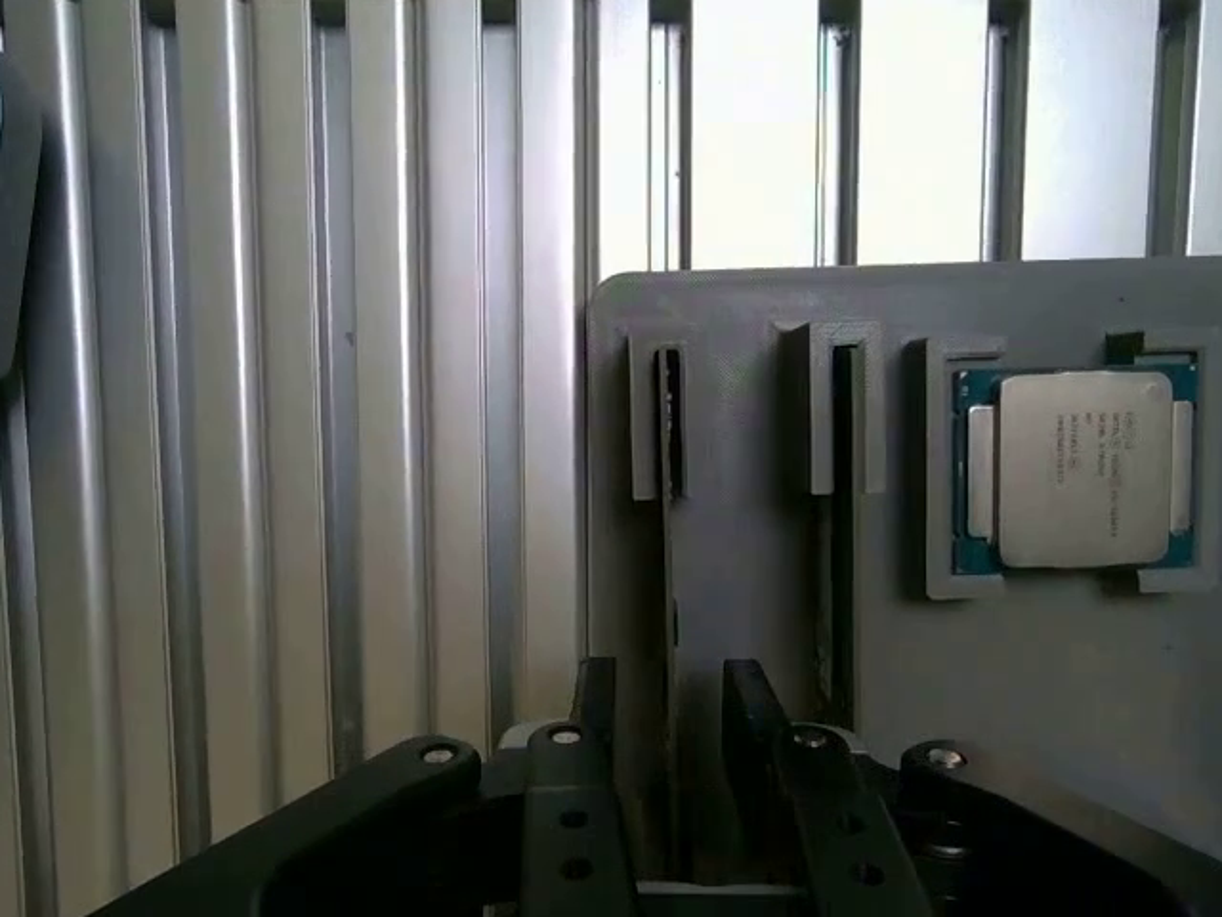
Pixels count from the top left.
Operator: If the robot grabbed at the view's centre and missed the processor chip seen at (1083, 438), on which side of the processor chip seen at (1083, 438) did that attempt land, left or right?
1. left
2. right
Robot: 1
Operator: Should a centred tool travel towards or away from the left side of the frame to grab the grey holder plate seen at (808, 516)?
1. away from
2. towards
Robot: 1
